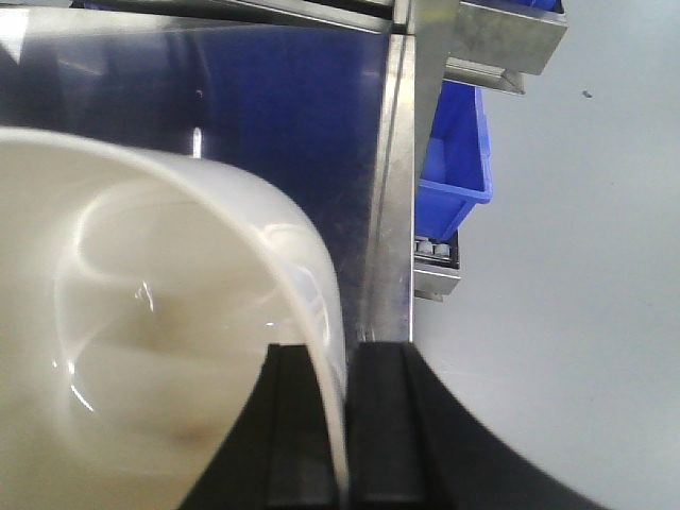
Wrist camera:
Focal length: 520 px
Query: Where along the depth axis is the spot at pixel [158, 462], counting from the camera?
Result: Roughly 6.5 inches
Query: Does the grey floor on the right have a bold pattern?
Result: No, it looks plain and smooth, apart from a small dark speck near the top.
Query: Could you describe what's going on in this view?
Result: A large, pale, rounded object with an open rim fills the left side, very close to the camera, with a dark gripper-like part at the bottom. Behind it are a shiny metal surface and frame, with a blue plastic container beside them. A plain grey floor takes up the right side.
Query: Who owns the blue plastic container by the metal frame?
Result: I can't tell from the photo who it belongs to.
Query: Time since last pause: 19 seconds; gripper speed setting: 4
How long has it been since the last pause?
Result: 19 seconds
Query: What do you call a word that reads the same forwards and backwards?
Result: A palindrome
